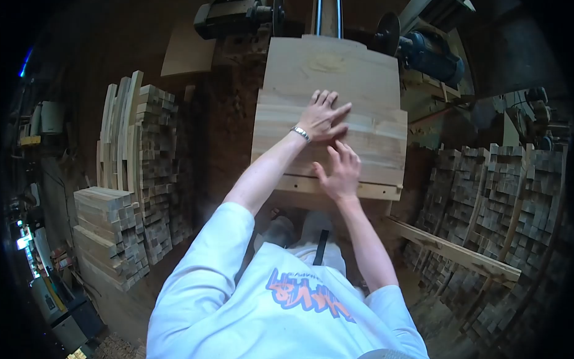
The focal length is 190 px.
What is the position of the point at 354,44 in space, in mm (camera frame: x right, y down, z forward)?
(233, -470, 506)

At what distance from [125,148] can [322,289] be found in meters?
0.974

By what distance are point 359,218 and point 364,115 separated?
0.936ft

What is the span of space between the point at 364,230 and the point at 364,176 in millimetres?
174

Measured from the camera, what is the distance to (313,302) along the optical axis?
238 millimetres

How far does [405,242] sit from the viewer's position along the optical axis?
3.820 feet

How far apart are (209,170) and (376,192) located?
115.2 centimetres

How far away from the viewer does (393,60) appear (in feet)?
1.585

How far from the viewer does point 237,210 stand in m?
0.285

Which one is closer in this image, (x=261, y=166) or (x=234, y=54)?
(x=261, y=166)

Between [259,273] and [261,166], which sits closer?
[259,273]

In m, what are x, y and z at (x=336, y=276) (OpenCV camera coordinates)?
(0.111, 0.222, 0.382)

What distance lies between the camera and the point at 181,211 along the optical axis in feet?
3.618

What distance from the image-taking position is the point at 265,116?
499 millimetres

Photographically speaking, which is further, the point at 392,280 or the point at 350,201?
the point at 350,201

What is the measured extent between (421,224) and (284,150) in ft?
4.157

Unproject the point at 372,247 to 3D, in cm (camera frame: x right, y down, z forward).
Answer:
(19.3, 15.3, 37.7)

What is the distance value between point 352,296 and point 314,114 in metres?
0.427

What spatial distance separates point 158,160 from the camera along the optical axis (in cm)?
82.8

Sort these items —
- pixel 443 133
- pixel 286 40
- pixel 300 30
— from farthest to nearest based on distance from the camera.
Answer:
pixel 443 133 > pixel 300 30 > pixel 286 40

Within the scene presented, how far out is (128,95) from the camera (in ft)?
2.032

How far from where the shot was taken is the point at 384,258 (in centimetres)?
35.3

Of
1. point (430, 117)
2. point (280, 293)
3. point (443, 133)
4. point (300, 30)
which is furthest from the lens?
point (430, 117)
